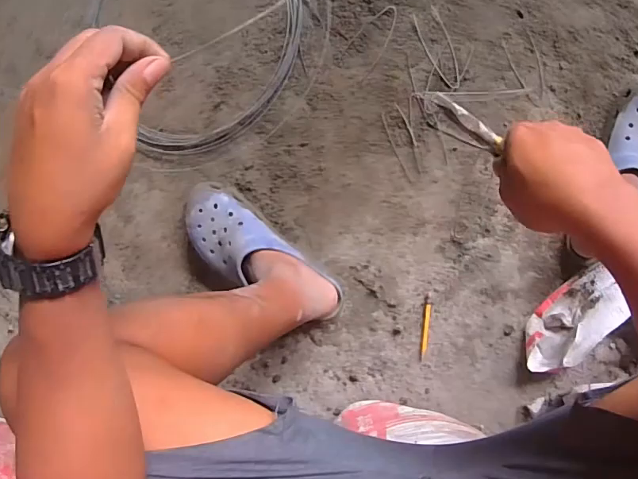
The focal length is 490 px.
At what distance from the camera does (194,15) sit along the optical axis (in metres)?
0.754

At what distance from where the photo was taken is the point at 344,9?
27.65 inches

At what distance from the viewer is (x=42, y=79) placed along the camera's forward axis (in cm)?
22.8

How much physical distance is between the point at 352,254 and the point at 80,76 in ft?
1.926

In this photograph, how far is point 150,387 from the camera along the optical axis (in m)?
0.389

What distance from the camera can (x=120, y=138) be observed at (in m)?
0.255

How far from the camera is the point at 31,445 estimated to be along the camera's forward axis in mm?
267

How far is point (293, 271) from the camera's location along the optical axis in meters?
0.711

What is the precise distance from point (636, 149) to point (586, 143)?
1.326 feet

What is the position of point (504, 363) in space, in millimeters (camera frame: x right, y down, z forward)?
(311, 209, 759)

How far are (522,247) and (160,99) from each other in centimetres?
65.1

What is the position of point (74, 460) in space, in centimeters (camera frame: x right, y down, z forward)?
(-15.9, 14.9, 26.9)

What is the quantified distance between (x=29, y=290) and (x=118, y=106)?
0.403 feet

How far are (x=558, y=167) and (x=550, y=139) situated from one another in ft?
0.106

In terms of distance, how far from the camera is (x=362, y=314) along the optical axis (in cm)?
79.0

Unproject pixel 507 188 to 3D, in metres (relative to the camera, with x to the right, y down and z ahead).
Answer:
(0.141, -0.037, 0.345)

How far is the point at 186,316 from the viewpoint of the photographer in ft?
1.610

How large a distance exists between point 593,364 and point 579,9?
58.7cm
